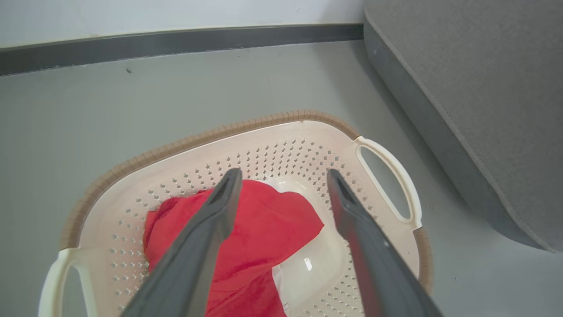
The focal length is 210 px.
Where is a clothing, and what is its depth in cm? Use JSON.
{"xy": [264, 229], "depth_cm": 27.4}
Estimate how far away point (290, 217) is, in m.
0.29
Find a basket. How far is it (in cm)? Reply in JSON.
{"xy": [211, 132], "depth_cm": 21.3}
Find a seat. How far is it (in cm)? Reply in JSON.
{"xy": [484, 88], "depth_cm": 28.5}
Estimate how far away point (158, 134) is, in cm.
35.6
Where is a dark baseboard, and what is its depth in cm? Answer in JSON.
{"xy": [176, 42], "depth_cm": 41.3}
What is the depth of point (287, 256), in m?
0.27
